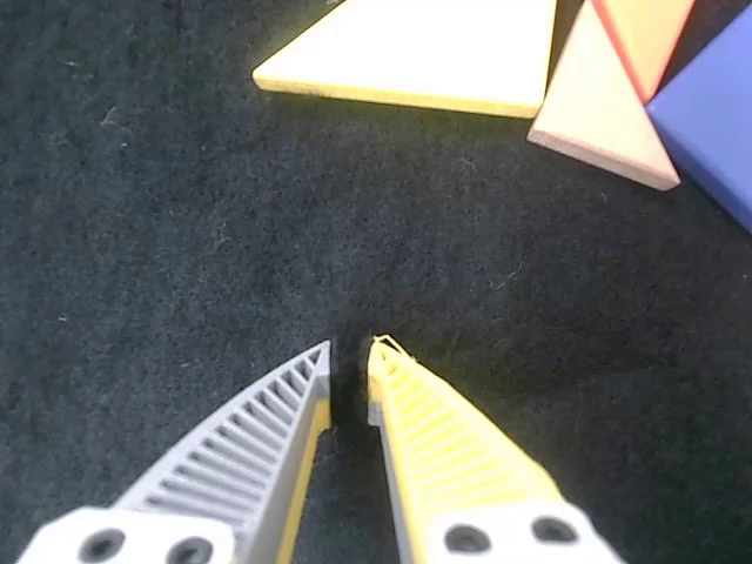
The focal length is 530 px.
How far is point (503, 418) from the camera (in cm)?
12.6
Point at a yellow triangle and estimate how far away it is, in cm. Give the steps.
Location: (471, 55)
Endpoints: (295, 39), (547, 59)
Size in pixels = √((547 - 295)² + (59 - 39)²) = 253 px
True size ≈ 5.8 cm
Depth = focal length × true size / size in pixels = 530 × 5.8 / 253 = 12.2 cm
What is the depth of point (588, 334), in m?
0.13
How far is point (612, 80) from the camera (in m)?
0.12
